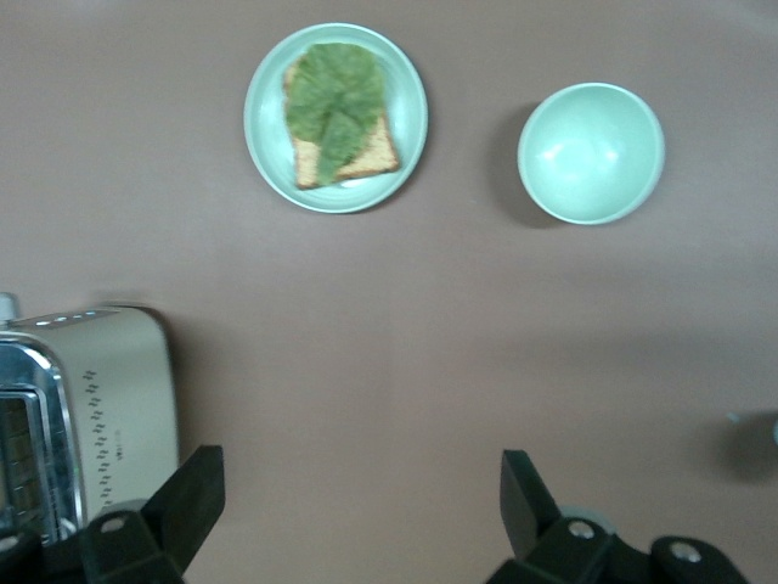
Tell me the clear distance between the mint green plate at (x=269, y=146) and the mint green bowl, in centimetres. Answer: 9.5 cm.
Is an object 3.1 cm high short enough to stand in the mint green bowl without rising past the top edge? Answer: Yes.
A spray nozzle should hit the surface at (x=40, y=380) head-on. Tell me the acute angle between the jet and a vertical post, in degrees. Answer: 7 deg.
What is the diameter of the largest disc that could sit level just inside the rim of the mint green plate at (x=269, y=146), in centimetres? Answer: 19.2 cm.
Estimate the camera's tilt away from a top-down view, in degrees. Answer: 9 deg.
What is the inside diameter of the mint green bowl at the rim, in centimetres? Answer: 12.6 cm.
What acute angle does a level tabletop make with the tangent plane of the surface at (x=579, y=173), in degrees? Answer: 7 deg.
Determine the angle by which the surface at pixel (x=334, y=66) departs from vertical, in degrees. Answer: 87 deg.
